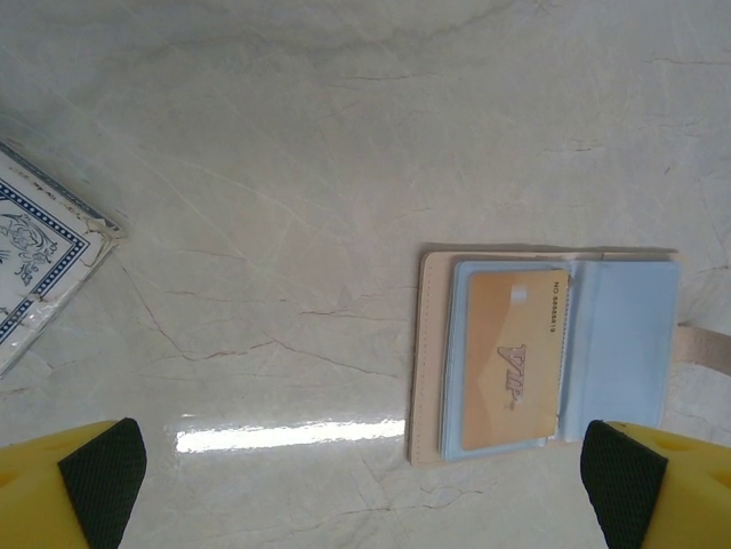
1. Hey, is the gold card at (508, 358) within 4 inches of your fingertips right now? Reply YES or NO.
NO
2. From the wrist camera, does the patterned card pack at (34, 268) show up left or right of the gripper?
Left
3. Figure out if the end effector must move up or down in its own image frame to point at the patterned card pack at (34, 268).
Up
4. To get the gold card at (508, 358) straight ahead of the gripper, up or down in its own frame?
Down
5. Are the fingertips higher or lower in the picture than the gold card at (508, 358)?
Lower
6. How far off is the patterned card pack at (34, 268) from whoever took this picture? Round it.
About 6 inches
